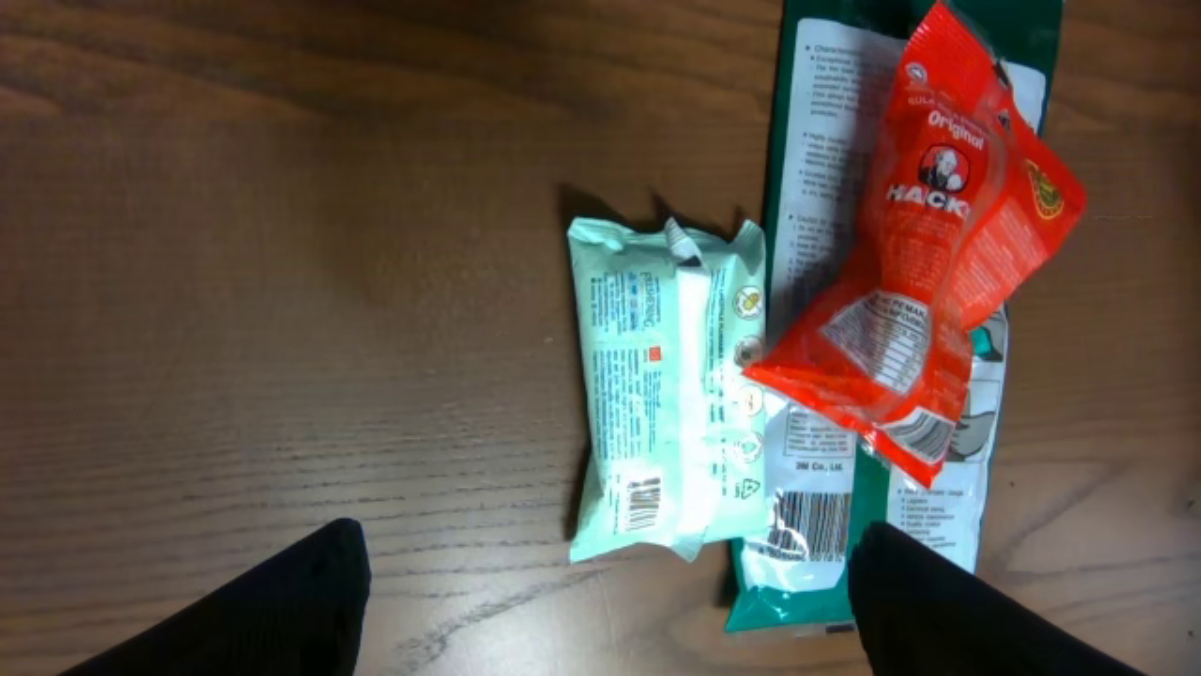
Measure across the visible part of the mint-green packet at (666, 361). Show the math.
Real size ≈ 12.7 cm
Opposite edges: (665, 225), (669, 548)
Size in the image = √((669 − 665)² + (548 − 225)²) = 323 px
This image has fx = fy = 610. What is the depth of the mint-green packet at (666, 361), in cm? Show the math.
Depth = focal length × real size ÷ size in the image = 610 × 12.7 ÷ 323 = 24.0 cm
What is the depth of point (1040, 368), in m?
0.314
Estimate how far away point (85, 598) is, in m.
0.203
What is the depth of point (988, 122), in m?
0.226
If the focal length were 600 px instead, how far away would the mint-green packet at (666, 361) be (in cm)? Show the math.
Depth = focal length × real size ÷ size in the image = 600 × 12.7 ÷ 323 = 23.6 cm
